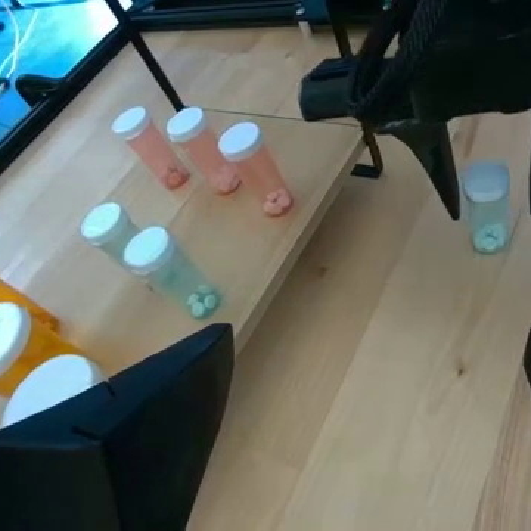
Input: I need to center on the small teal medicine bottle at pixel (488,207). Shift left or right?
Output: right
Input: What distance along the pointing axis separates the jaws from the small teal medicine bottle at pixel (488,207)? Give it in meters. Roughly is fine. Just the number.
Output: 0.17
